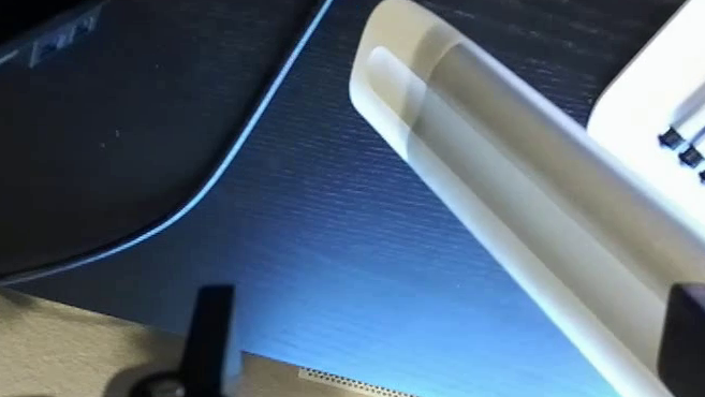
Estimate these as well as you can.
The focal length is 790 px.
> The surface at 415,300 is how far from the camera?
Approximately 482 mm
> Say the depth of the black desk at 176,109.
Approximately 450 mm
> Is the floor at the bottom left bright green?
No, it's beige.
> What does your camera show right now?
A dark wood-grain surface with a long cream trough-like object on it, a black object with a curved edge at the upper left, and part of a white object at the right.
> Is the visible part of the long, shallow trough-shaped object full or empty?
The part of it you can see is empty.
